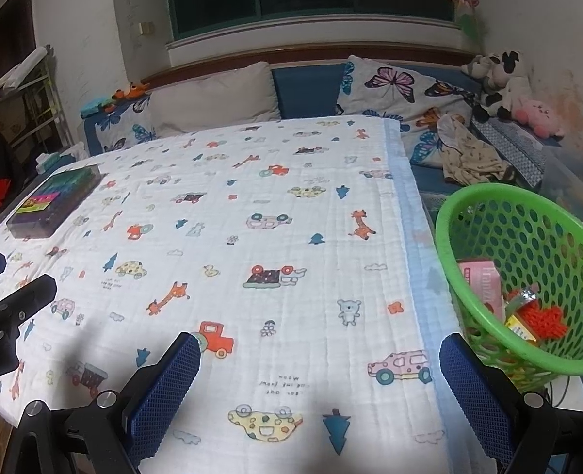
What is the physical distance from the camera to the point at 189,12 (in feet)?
5.586

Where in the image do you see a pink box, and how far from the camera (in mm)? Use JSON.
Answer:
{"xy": [482, 280], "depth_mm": 268}

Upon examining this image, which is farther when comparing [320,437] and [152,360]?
[152,360]

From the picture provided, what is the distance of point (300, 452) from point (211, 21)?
244.0 cm

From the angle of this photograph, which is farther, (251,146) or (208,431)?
(251,146)

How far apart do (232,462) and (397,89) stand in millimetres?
1299

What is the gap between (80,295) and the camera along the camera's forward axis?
0.293m

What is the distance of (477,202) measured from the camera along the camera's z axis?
32.7 centimetres

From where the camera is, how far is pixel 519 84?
0.848 metres

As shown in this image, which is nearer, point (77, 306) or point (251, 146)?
point (77, 306)

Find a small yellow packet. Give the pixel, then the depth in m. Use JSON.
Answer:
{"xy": [522, 326], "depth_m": 0.276}

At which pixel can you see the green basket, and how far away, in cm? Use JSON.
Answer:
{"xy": [559, 360], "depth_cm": 14.8}

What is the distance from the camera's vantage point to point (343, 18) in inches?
61.84

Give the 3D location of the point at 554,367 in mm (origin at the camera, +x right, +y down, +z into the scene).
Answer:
(203, 100, 148)

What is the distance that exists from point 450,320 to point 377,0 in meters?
2.192

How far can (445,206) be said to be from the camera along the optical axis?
0.974 feet

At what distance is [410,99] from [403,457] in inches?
49.56

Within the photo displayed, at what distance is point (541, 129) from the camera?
77.8 centimetres

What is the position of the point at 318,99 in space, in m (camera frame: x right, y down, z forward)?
(0.113, -0.626, 1.255)

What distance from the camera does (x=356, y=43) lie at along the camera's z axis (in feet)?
4.832
